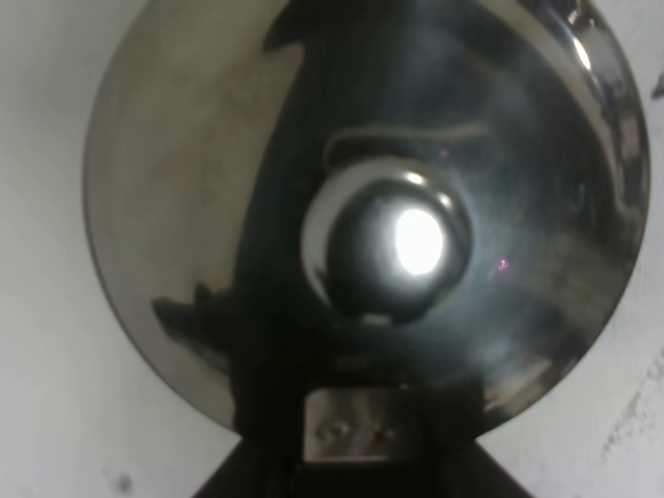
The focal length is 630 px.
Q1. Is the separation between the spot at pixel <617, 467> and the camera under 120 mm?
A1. no

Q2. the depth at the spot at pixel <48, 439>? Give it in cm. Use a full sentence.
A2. Seen from the camera, the spot at pixel <48, 439> lies at a depth of 30.0 cm.

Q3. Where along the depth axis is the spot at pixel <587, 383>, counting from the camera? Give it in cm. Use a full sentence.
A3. The z-distance from the camera to the spot at pixel <587, 383> is 25.7 cm.

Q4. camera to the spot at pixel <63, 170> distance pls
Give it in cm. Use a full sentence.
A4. Relative to the camera, the spot at pixel <63, 170> sits at a depth of 28.2 cm.

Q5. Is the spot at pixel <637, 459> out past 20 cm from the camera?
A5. yes

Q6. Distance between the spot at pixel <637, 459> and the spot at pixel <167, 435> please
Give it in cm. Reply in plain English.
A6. Straight-line distance, the spot at pixel <637, 459> to the spot at pixel <167, 435>: 20.2 cm.

